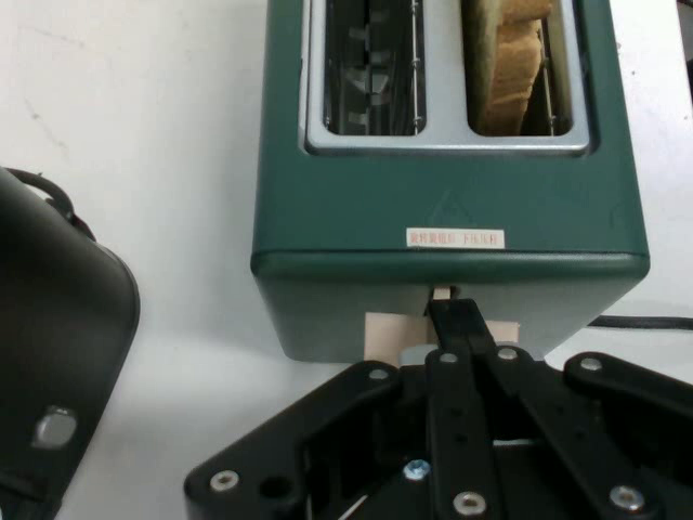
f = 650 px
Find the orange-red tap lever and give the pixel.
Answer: Not found.
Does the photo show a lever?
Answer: Yes.
